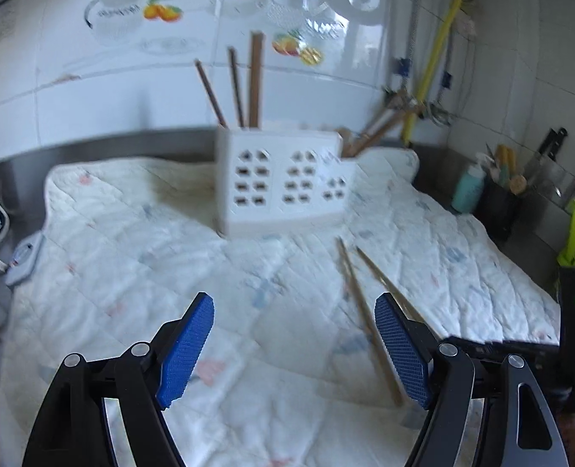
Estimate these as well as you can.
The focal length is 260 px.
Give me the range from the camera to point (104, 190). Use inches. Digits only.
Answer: 13.6
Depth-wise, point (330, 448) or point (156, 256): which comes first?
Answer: point (330, 448)
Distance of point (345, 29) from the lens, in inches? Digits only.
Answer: 14.7
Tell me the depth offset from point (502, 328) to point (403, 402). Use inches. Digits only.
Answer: -2.4
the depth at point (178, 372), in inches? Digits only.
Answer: 2.8
